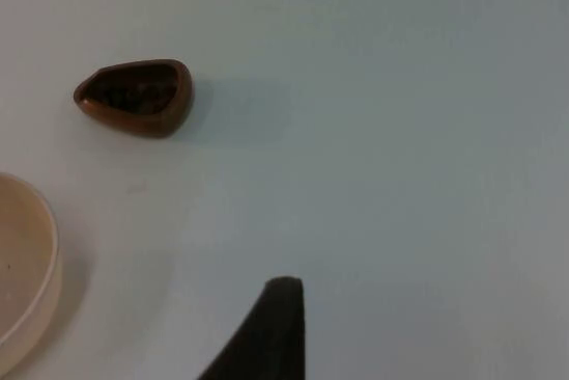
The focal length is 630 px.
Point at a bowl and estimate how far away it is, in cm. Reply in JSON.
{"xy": [31, 265], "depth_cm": 43.1}
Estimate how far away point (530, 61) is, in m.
0.56
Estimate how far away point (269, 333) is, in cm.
9.5
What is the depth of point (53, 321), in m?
0.42
